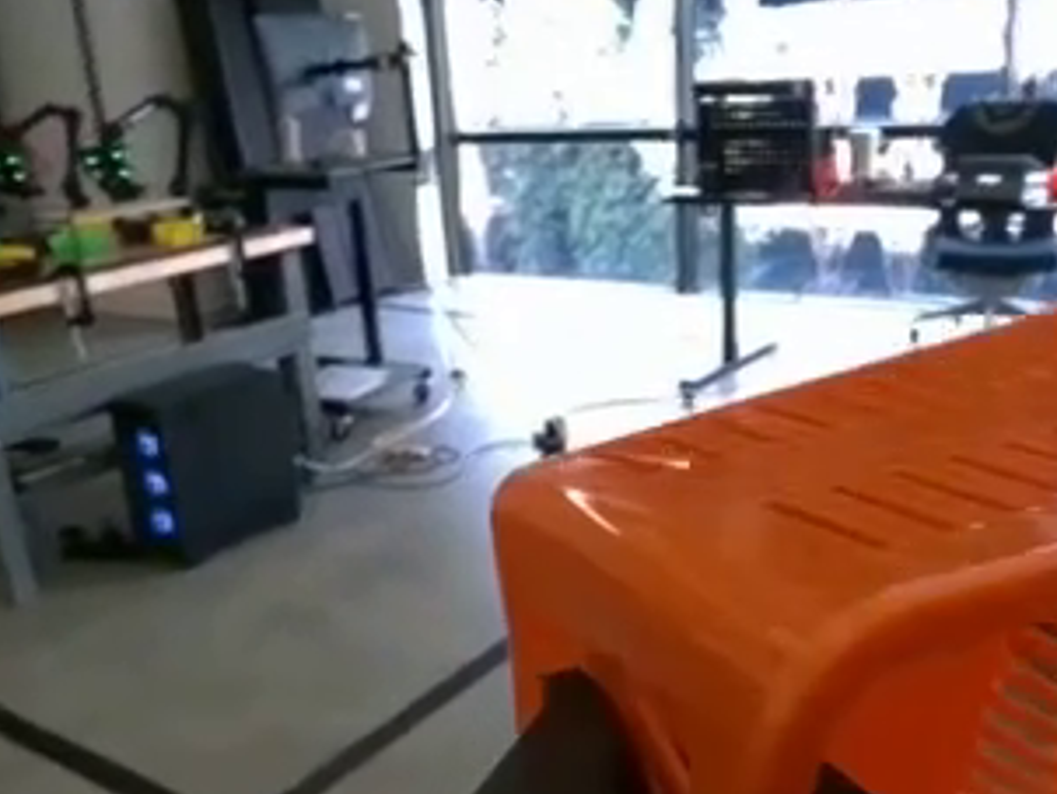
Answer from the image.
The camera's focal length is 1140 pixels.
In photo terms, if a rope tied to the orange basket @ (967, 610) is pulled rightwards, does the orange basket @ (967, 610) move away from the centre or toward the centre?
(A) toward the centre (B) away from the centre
B
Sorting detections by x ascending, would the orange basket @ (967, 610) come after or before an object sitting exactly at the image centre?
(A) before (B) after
B
